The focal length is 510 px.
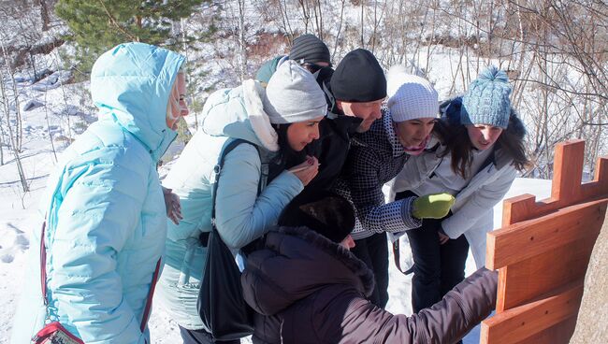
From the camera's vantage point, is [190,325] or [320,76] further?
[320,76]

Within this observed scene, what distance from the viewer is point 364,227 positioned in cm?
234

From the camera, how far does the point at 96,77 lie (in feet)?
5.04

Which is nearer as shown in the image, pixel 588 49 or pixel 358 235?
pixel 358 235

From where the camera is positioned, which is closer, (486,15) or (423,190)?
(423,190)

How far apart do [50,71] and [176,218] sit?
73.7 ft

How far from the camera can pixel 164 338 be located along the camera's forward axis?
315 cm

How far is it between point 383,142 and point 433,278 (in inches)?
34.5

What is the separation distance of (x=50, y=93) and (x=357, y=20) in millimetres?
12226

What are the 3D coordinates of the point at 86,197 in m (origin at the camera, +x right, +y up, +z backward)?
(-0.56, -0.07, -1.32)

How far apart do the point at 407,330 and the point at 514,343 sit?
28 cm

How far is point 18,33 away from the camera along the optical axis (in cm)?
2133

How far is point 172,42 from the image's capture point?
1202cm

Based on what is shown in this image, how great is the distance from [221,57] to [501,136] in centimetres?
1458

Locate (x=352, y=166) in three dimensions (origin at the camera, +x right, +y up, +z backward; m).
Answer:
(0.21, 0.02, -2.27)

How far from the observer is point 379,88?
2.18 meters

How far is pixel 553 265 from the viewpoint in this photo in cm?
134

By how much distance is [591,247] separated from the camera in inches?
54.2

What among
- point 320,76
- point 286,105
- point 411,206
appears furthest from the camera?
point 320,76

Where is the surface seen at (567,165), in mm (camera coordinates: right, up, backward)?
(668, 15, -1300)

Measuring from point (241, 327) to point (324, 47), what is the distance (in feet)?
7.55

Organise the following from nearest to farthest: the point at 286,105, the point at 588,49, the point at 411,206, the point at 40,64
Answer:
1. the point at 286,105
2. the point at 411,206
3. the point at 588,49
4. the point at 40,64

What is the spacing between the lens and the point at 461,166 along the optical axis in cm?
248
